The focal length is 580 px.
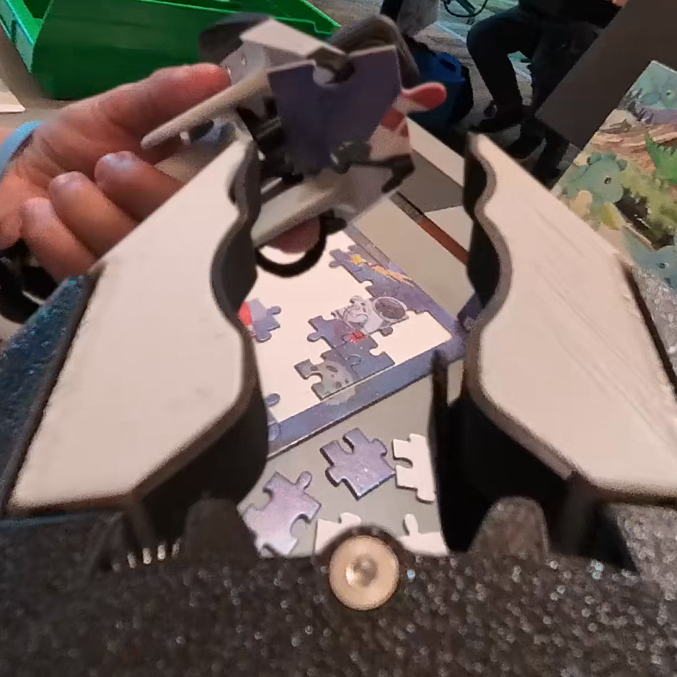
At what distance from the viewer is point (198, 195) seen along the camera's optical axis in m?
0.108

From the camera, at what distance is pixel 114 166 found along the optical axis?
0.206m

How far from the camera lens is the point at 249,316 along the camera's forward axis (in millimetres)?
373

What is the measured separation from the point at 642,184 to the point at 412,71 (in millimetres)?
156

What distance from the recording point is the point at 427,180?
0.590 metres

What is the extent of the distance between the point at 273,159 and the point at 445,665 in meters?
0.174

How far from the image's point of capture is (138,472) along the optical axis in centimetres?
7.0

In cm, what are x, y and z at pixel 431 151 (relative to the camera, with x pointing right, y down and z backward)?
(11.2, -22.7, -65.1)

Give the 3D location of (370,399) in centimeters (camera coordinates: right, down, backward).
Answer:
(2.0, 2.9, -35.6)

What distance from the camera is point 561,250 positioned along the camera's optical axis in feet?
0.304

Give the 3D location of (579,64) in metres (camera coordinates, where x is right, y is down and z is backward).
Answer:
(0.183, -0.208, -0.392)

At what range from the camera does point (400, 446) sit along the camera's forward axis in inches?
13.35

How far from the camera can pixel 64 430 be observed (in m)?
0.075

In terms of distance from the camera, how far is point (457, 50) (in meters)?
3.360
